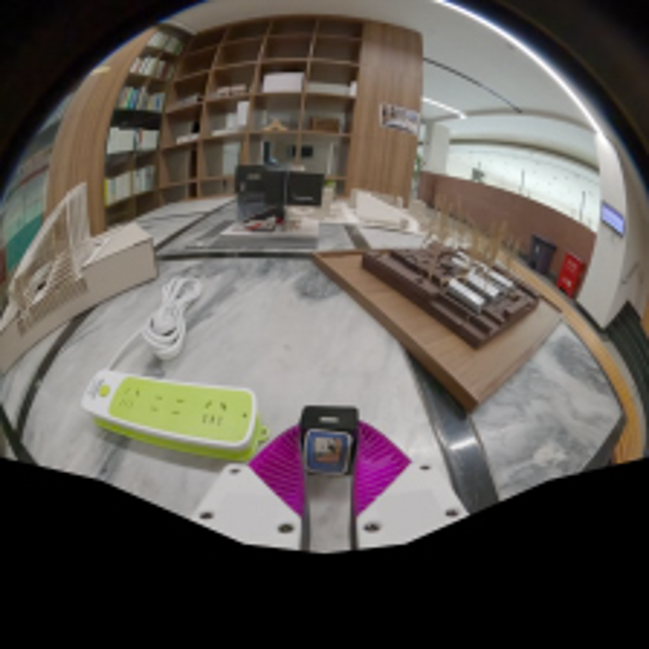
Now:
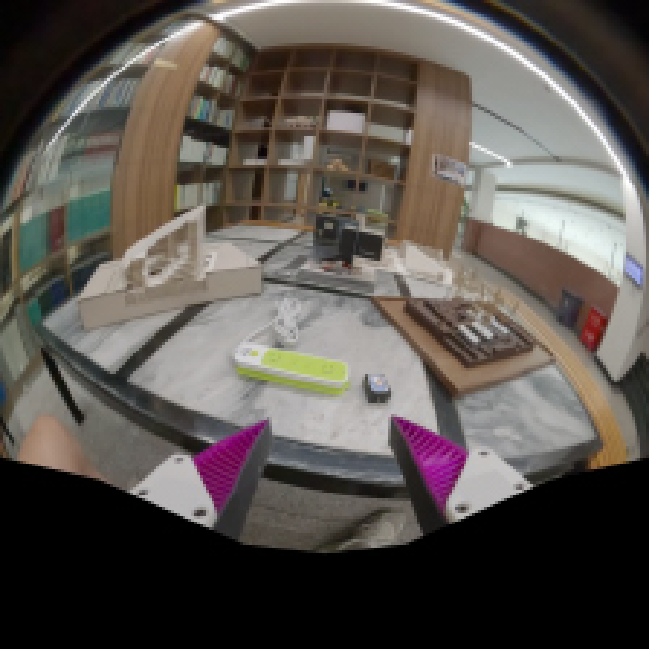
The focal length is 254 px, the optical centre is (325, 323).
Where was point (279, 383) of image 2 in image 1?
[145, 443]
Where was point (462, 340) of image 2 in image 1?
[459, 304]
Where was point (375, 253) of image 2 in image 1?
[313, 198]
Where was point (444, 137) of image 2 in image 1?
[392, 87]
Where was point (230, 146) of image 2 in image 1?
[161, 128]
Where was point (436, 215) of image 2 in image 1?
[388, 166]
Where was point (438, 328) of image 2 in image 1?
[420, 289]
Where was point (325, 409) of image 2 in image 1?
[222, 497]
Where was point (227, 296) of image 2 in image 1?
[114, 292]
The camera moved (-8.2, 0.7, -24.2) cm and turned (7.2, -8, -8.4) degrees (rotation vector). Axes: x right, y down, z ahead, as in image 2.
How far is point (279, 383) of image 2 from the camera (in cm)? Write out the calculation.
In image 1: (145, 443)
Lens distortion: too large to triangulate
Depth ≈ 42.2 cm
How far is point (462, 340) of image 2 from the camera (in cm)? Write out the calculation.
In image 1: (459, 304)
Lens distortion: too large to triangulate
Depth ≈ 58.3 cm
